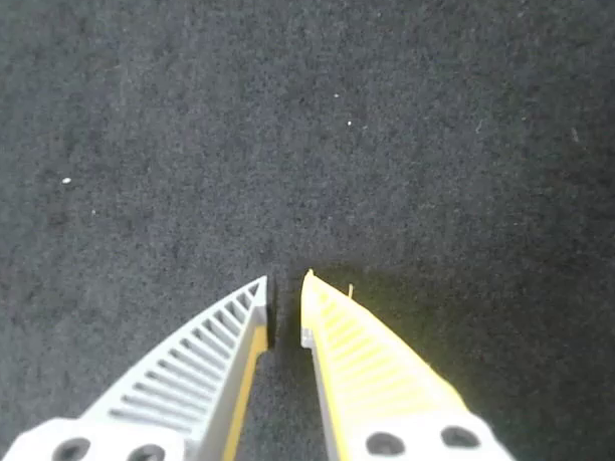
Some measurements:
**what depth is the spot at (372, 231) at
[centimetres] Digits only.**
13.5

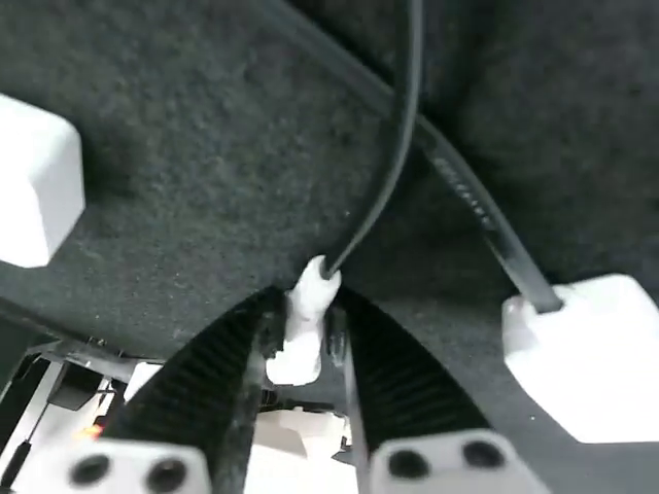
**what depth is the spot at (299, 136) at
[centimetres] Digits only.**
8.8

